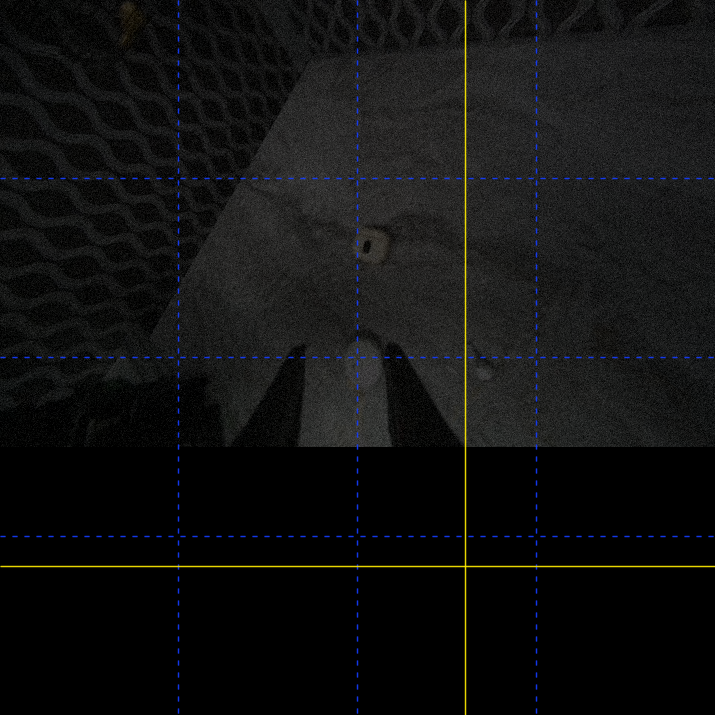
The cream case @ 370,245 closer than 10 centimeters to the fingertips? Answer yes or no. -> no
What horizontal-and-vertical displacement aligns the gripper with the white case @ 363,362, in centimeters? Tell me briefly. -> Adjust 2.6 centimeters right and 19.2 centimeters down.
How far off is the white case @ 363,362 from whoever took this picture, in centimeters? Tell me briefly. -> 29.9 centimeters.
